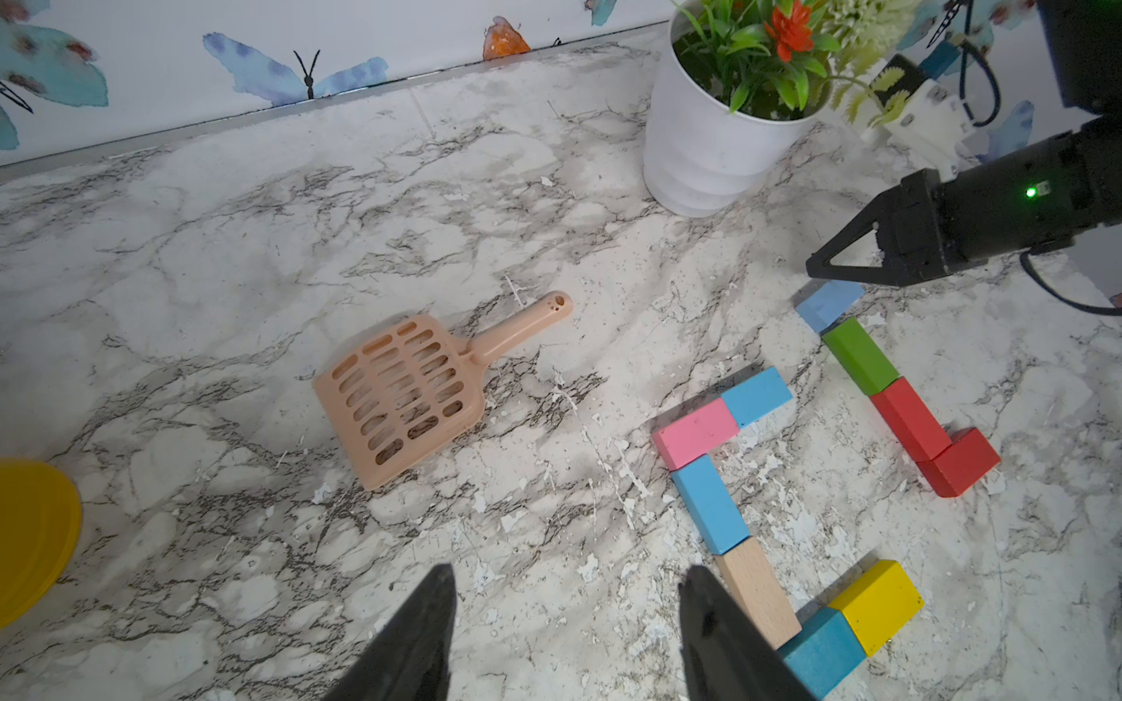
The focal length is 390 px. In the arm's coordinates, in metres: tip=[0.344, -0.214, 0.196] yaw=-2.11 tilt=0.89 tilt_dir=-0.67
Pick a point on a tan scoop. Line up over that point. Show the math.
Tan scoop: pixel (400, 395)
Going straight down, the gripper lands at: (524, 553)
Gap right in the picture: about -0.088 m
Gap up in the picture: about 0.092 m
Picture right, in the arm's axes = (cos(yaw), sin(yaw)) = (cos(-2.11), sin(-2.11)) = (-0.513, -0.858)
Picture up, in the arm's axes = (-sin(yaw), cos(yaw)) = (0.858, -0.513)
Move = gap right * picture right + gap up * picture up = -0.088 * (-0.513, -0.858) + 0.092 * (0.858, -0.513) = (0.124, 0.028) m
Target = tip + move = (0.344, -0.214) + (0.124, 0.028) = (0.468, -0.186) m
Distance to move = sqrt(0.124^2 + 0.028^2) = 0.127 m
Lined up before moving (within 0.02 m)? 0.127 >= 0.02, so no
